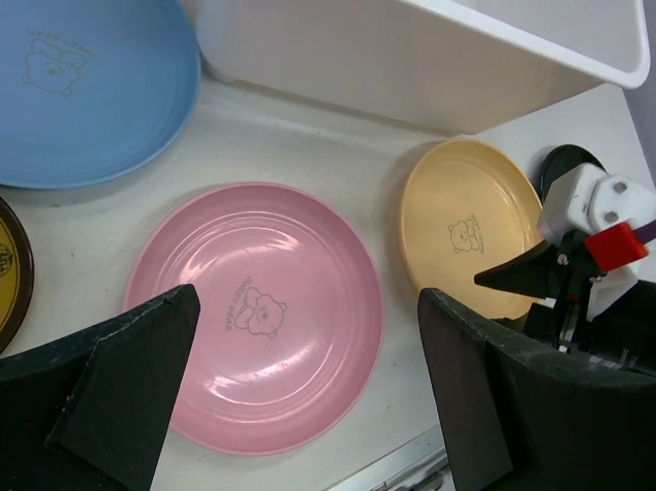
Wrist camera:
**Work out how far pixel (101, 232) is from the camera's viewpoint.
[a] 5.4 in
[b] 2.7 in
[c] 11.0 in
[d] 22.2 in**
c

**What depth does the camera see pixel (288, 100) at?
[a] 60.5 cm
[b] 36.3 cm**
b

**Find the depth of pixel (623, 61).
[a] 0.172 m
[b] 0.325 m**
b

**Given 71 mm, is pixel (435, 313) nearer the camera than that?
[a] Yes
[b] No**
b

